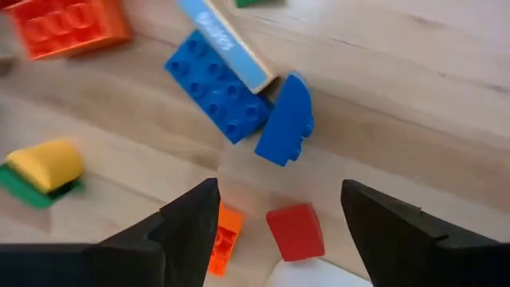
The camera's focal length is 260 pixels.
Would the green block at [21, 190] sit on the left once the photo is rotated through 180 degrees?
no
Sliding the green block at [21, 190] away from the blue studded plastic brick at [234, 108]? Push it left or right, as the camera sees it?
left
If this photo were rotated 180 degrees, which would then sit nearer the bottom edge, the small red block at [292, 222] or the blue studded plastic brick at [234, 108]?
the blue studded plastic brick
